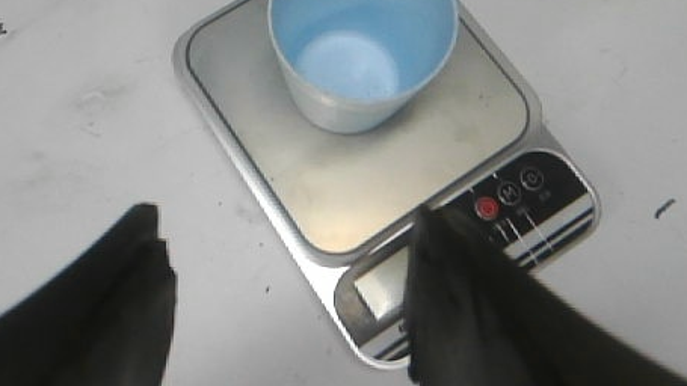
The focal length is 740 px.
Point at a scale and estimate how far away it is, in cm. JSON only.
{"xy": [470, 145], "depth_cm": 36.3}
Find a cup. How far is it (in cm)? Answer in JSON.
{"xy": [363, 12], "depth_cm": 35.3}
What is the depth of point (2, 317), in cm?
8.3
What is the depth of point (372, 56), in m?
0.373
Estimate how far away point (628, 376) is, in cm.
7.4
